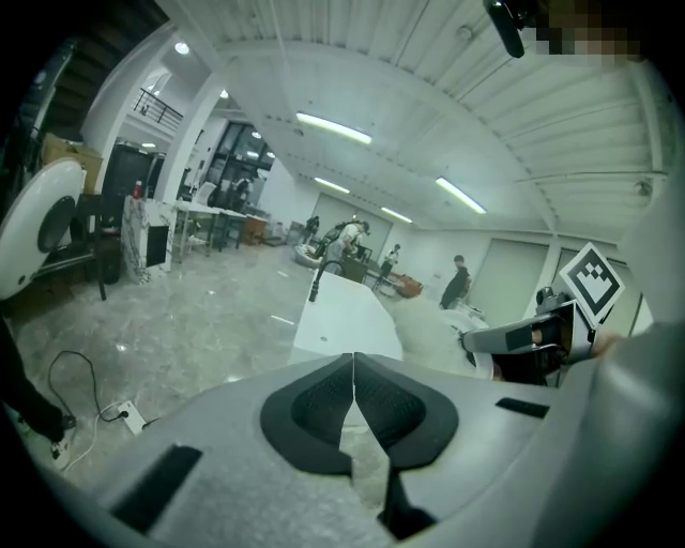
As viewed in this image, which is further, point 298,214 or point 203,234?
point 298,214

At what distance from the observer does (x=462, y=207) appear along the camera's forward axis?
3.209 meters

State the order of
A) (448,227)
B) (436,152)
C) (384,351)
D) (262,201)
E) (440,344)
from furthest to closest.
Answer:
(262,201) → (448,227) → (436,152) → (384,351) → (440,344)

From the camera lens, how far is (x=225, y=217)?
2558 millimetres

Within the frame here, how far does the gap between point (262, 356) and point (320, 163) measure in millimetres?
4902

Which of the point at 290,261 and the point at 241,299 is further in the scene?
the point at 290,261

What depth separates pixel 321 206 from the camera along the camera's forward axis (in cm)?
555.6

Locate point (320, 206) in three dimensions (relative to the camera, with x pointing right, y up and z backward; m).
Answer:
(-0.997, 2.492, -5.553)

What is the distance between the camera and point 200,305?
1.238 m

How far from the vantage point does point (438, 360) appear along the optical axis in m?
0.160

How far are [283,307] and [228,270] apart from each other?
116.6 centimetres

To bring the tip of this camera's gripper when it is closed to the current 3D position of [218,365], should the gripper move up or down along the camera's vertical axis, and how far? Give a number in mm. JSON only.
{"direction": "down", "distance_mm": 559}

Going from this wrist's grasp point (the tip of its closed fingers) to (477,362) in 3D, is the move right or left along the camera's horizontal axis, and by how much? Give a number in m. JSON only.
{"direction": "right", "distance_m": 0.156}

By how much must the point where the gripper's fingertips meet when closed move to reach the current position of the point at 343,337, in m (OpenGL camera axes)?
(-0.035, -0.281, -0.717)

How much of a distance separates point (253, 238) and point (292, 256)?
1.222 m

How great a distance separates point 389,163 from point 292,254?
3.575m

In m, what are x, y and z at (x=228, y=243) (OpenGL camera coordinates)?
(-2.849, 0.747, -3.317)

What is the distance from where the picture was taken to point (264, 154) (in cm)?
541.7

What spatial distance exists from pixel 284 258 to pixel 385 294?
298.4 centimetres

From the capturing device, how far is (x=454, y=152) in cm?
181.8

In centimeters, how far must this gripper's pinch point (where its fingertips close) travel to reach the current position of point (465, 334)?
15.5

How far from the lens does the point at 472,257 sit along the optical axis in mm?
3675

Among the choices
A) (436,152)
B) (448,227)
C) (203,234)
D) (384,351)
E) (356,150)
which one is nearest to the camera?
(384,351)

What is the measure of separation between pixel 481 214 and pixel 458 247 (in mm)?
1350

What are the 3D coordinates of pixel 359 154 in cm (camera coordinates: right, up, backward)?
(23.6, 260.7, -303.6)

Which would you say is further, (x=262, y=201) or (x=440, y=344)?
(x=262, y=201)

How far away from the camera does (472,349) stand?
0.521ft
